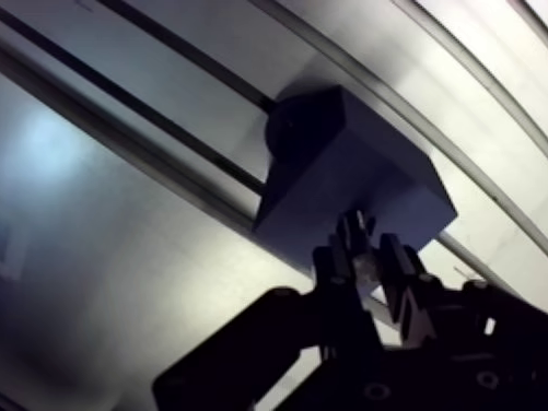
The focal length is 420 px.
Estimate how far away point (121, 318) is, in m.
0.343
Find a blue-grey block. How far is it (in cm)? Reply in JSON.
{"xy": [348, 166], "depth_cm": 18.5}
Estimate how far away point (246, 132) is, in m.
0.256
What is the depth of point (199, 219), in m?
0.279
